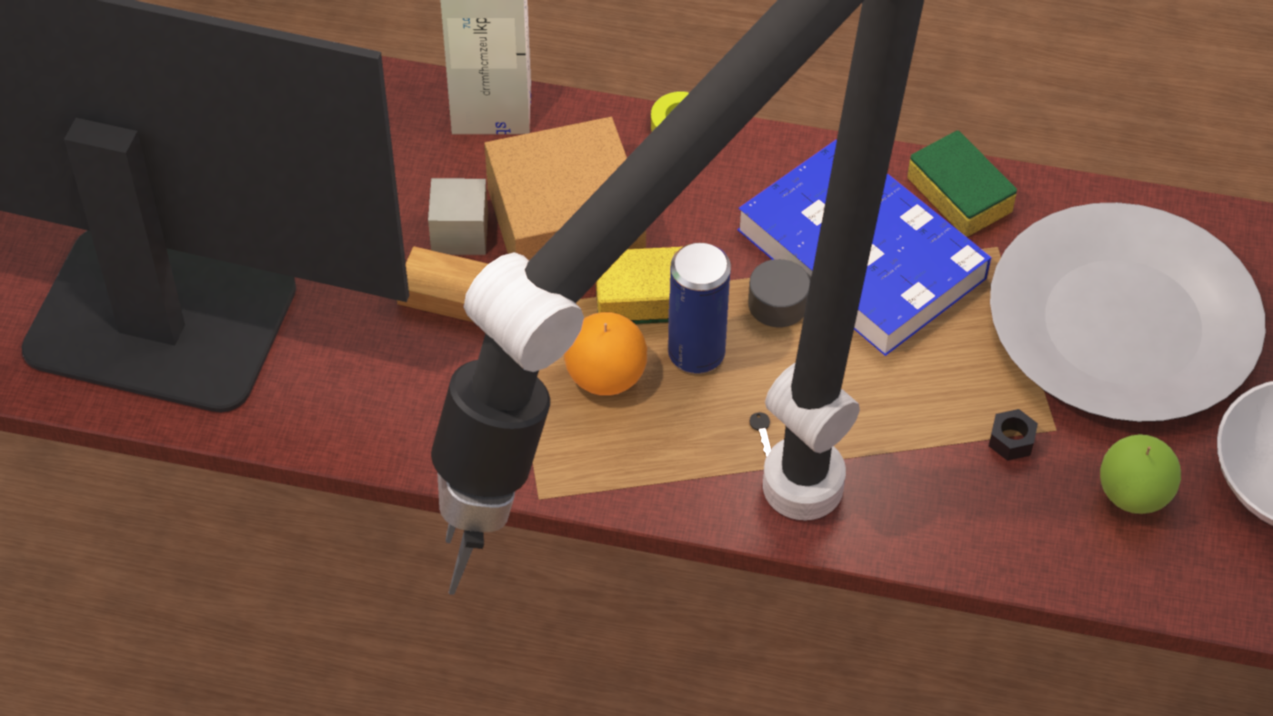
What is the depth value of the plate at 1127,312 in metres? Approximately 2.2 m.
What is the depth value of the book at 901,257 in metres? Approximately 2.2 m.
What is the depth value of the cylinder at 778,293 in metres? Approximately 2.2 m.
What is the depth value of the point at 506,568 in metres? Approximately 2.8 m.
What is the depth value of the can at 698,307 in metres? Approximately 2.1 m.
